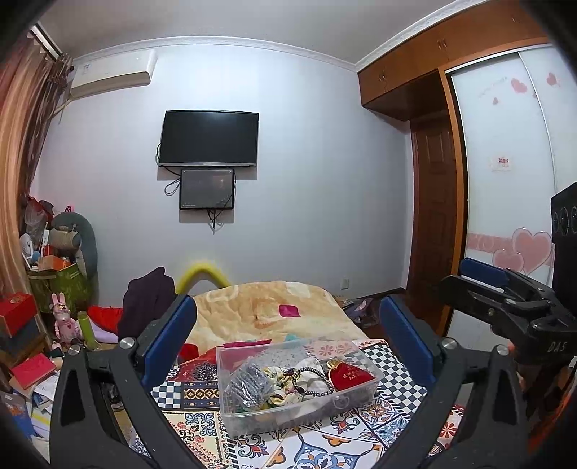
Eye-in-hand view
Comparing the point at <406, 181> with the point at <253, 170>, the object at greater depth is the point at <406, 181>.
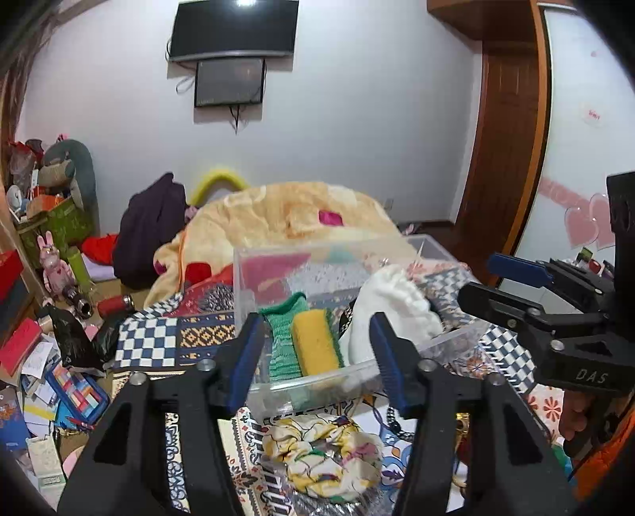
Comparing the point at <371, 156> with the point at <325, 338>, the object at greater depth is the point at <371, 156>.
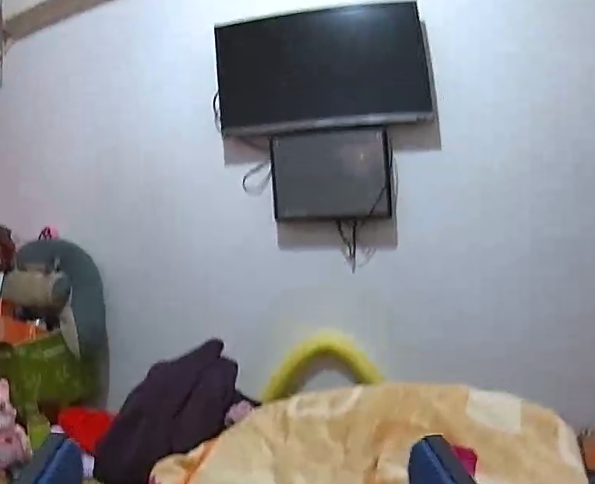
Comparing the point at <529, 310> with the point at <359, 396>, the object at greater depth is the point at <529, 310>.
